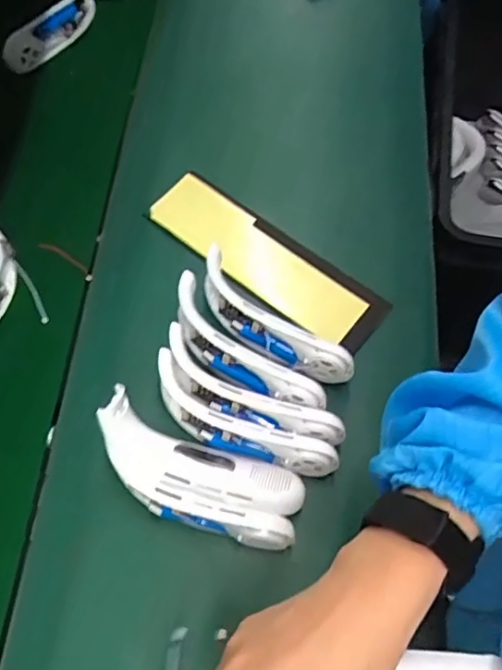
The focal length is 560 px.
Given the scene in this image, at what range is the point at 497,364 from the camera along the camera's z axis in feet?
1.023

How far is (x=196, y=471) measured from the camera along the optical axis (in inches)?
20.25

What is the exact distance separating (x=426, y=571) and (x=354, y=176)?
27.07 inches

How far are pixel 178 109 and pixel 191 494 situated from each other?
2.564 ft

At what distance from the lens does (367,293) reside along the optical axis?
0.641m

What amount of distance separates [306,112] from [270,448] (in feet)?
2.250

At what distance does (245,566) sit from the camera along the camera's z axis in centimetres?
49.0

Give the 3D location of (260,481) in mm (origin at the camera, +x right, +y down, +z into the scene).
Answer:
(9, 137, 515)

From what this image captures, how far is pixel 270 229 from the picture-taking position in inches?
26.63

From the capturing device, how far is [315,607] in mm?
268

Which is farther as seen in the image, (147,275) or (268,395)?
(147,275)

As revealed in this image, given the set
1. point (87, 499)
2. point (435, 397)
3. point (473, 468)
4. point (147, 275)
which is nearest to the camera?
point (473, 468)

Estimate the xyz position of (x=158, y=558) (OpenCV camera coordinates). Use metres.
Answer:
(-0.080, 0.194, 0.471)

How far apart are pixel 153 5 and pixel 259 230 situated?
1.723 feet

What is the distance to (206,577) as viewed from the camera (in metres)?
0.474

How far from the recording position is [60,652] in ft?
1.362

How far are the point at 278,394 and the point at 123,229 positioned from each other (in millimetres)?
285

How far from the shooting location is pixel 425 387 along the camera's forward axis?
1.117 feet

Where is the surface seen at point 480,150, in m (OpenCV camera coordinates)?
(0.505, -0.407, 1.264)

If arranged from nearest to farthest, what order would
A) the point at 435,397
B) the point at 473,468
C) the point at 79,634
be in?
the point at 473,468 → the point at 435,397 → the point at 79,634

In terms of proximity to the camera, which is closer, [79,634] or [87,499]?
[79,634]

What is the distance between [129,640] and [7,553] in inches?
8.62

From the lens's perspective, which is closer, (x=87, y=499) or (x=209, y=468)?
(x=87, y=499)
